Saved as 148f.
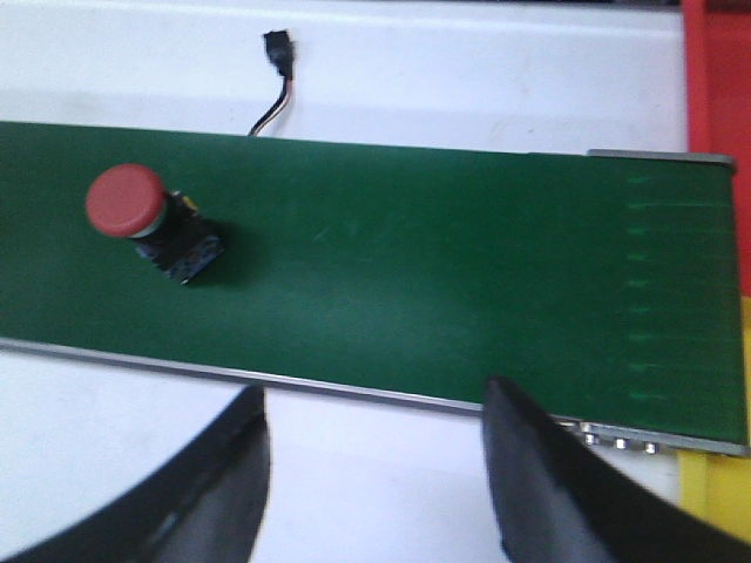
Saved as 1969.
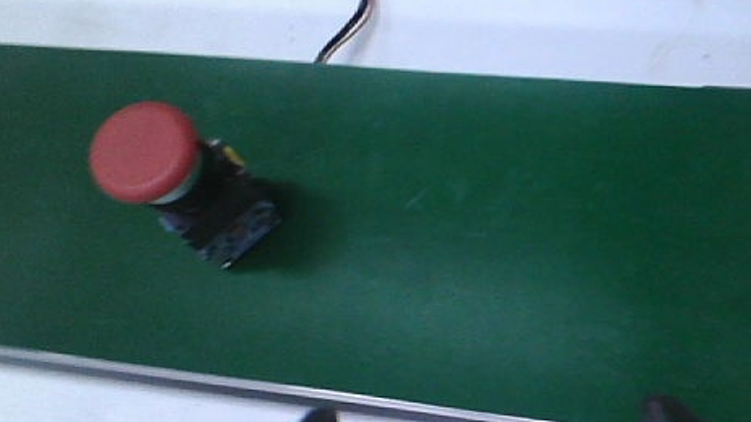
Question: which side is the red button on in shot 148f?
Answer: Left.

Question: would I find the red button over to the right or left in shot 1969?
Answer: Left.

